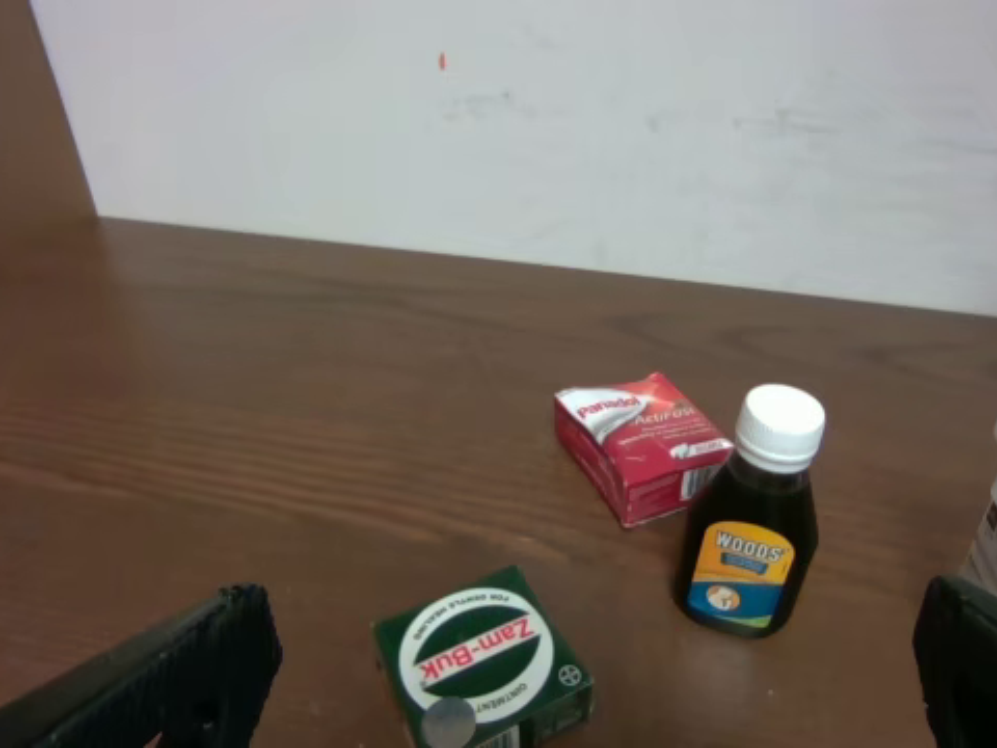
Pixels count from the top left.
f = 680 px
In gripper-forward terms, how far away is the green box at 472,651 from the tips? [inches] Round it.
4 in
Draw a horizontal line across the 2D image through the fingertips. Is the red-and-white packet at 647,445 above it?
yes
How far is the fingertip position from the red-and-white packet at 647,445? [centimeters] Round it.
25 cm
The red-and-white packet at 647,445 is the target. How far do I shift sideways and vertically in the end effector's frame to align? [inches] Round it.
right: 1 in, down: 4 in
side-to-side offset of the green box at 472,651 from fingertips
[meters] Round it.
left: 0.04 m
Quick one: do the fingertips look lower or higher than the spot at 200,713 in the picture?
higher
